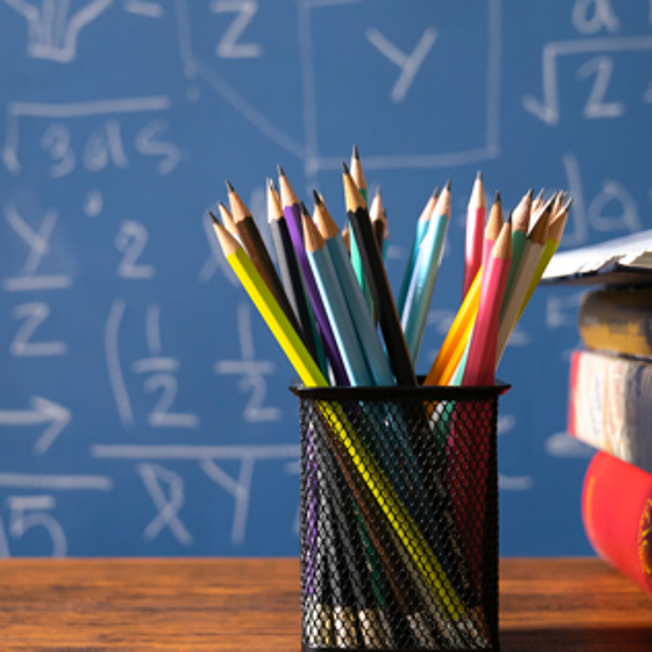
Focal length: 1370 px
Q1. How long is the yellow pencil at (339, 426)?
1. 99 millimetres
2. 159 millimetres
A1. 2. 159 millimetres

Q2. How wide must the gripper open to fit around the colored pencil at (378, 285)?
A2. 6 millimetres.

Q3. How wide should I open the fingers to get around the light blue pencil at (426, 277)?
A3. 8 millimetres.

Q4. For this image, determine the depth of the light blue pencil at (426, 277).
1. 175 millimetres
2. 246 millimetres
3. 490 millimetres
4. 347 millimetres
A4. 3. 490 millimetres

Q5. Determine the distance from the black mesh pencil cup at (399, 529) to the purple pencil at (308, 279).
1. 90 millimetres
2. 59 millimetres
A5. 1. 90 millimetres

